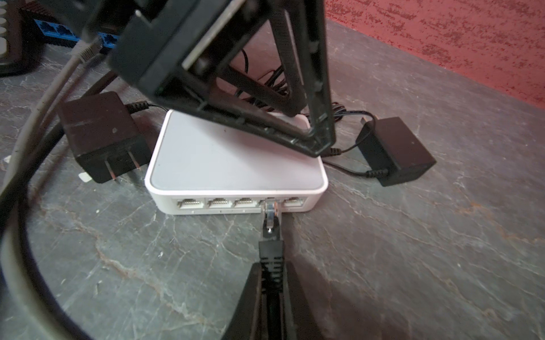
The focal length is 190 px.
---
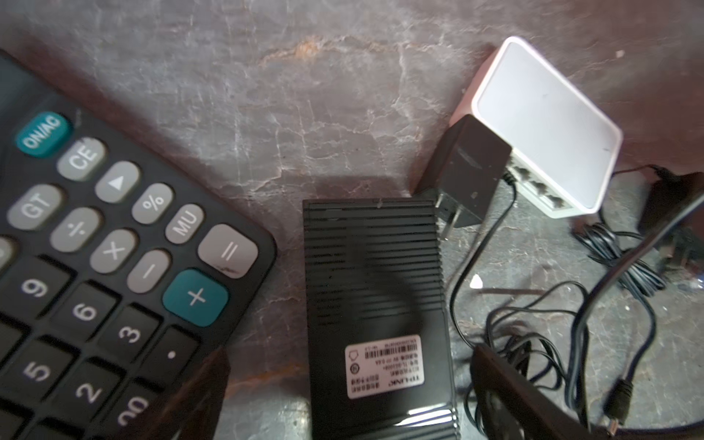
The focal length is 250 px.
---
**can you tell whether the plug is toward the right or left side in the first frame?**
left

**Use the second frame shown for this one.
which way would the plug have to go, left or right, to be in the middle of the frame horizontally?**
left

